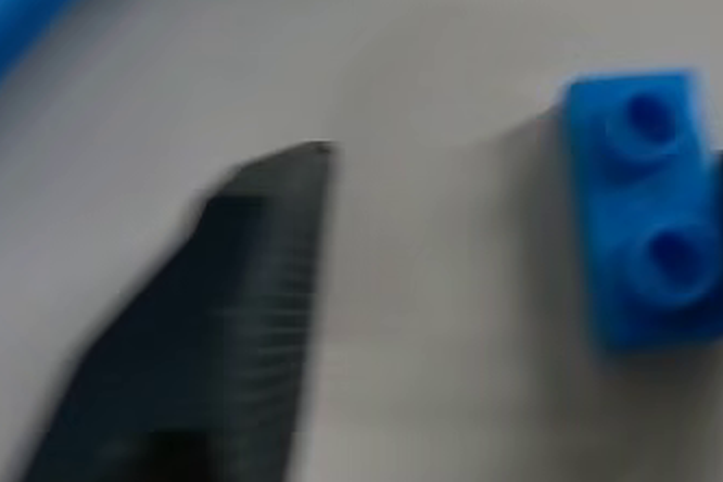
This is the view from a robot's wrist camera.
Input: Okay, and how long is the small blue block?
Options: 3 cm | 13 cm | 28 cm | 6 cm
Output: 3 cm
Input: please estimate depth for the small blue block
Options: 34 cm | 22 cm | 15 cm | 9 cm
Output: 9 cm
